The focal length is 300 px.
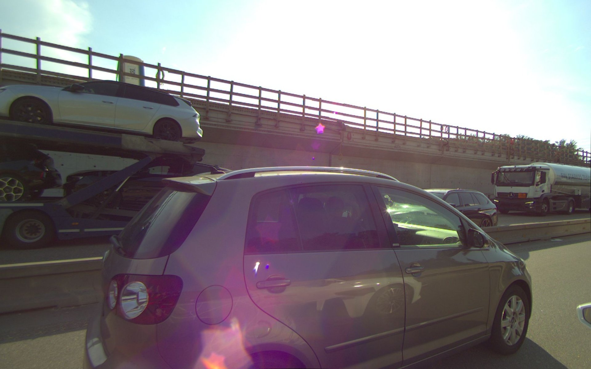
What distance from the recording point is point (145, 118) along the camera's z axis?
7.68m

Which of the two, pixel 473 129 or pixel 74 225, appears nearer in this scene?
pixel 74 225

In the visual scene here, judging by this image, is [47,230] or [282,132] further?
[282,132]

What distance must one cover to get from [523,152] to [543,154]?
453 centimetres

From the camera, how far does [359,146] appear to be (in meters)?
19.8

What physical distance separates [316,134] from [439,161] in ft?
42.5

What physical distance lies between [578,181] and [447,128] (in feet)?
30.8

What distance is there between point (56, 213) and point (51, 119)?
206 centimetres

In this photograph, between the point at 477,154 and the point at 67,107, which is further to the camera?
the point at 477,154

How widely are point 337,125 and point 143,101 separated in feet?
42.3

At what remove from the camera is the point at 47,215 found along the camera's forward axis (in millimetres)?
6437

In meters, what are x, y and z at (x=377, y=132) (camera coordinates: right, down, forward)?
(5.41, -3.50, 20.45)

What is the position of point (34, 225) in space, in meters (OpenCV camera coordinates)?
(-5.56, 0.79, 6.39)

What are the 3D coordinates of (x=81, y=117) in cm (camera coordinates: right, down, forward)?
(-497, -153, 697)

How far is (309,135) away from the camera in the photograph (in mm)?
17629

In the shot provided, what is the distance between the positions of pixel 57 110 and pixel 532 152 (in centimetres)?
3875

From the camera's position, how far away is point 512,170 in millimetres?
20559

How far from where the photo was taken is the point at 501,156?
2845cm

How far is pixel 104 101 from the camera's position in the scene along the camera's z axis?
283 inches

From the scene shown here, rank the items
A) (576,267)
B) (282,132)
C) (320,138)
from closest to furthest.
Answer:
(576,267) → (282,132) → (320,138)

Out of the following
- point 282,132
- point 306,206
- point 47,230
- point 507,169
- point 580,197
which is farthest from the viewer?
point 580,197

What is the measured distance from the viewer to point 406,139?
71.8ft

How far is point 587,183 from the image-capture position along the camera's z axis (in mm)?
22399
